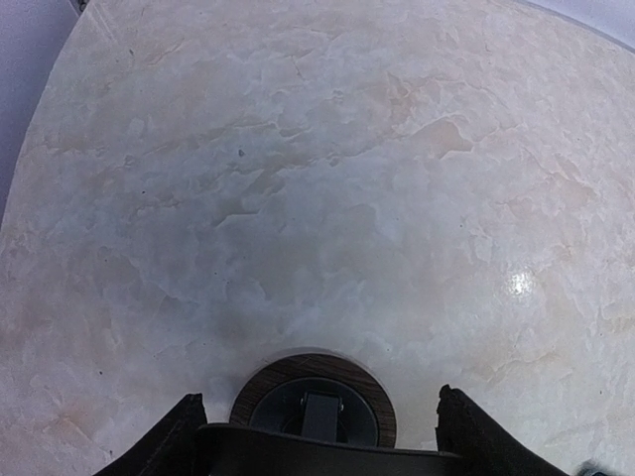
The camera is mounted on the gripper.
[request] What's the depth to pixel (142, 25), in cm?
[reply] 24.0 centimeters
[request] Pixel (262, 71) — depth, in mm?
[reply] 229 millimeters
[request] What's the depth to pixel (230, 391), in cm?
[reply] 18.1 centimeters
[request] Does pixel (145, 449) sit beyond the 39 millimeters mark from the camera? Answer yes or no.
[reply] yes
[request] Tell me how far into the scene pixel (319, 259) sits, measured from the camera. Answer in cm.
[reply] 20.0 centimeters
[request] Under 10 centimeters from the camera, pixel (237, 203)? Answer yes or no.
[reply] no
